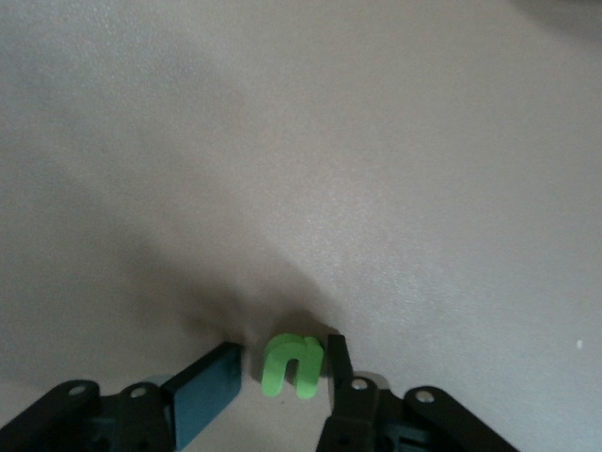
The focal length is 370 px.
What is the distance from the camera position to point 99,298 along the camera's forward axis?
0.133m

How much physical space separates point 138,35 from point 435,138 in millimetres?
117

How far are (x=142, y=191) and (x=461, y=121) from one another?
13.0 cm

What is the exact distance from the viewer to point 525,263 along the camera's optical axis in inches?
6.65

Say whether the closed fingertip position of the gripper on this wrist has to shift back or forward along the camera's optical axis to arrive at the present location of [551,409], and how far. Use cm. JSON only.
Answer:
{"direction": "forward", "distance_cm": 2.2}

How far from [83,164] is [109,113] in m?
0.020

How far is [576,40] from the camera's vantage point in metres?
0.157

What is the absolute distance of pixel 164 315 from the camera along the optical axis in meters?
0.139

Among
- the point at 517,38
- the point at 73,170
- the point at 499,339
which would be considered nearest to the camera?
the point at 73,170

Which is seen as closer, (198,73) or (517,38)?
(198,73)

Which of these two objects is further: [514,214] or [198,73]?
[514,214]

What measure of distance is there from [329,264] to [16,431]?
0.108 metres

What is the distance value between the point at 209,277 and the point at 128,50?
0.277 feet

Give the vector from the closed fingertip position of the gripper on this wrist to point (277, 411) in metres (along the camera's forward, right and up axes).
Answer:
(-0.010, -0.001, -0.015)

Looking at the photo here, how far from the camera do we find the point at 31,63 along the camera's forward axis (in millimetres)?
118

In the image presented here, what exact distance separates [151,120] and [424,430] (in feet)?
0.431

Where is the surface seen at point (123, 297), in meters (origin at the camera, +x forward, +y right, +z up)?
(0.135, -0.067, -0.025)

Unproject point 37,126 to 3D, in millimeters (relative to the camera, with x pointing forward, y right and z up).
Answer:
(121, -89, 35)

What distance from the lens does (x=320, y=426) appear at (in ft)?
0.524

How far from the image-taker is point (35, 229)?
125mm

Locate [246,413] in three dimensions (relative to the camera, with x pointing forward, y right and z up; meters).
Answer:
(0.152, -0.024, -0.077)

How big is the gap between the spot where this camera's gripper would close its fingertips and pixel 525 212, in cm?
13.1

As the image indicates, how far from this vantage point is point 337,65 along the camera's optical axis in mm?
138

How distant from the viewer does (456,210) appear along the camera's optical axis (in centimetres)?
15.8

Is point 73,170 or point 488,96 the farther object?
point 488,96

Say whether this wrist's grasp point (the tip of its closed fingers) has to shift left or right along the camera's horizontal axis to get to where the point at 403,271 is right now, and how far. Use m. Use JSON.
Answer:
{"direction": "right", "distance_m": 0.053}

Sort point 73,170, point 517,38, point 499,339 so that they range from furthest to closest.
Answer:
point 499,339 → point 517,38 → point 73,170
